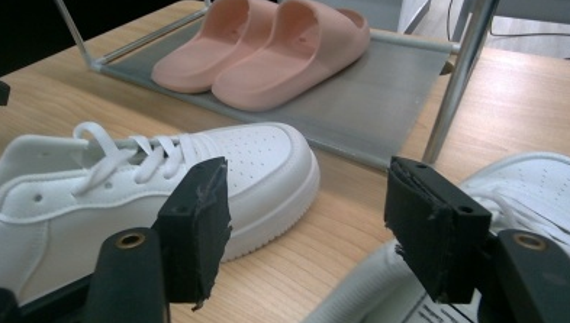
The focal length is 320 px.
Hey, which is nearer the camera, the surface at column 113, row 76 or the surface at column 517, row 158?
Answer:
The surface at column 517, row 158
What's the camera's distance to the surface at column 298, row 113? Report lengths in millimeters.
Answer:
348 mm
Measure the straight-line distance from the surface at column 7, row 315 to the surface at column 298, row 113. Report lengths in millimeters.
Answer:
312 mm
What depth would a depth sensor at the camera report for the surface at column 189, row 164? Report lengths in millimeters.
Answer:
198 mm
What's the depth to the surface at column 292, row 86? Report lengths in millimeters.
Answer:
352 mm
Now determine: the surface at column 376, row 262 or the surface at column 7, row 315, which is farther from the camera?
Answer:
The surface at column 376, row 262
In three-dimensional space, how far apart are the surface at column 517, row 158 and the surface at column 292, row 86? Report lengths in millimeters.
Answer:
220 mm
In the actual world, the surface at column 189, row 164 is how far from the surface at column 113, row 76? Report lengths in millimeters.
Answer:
330 mm
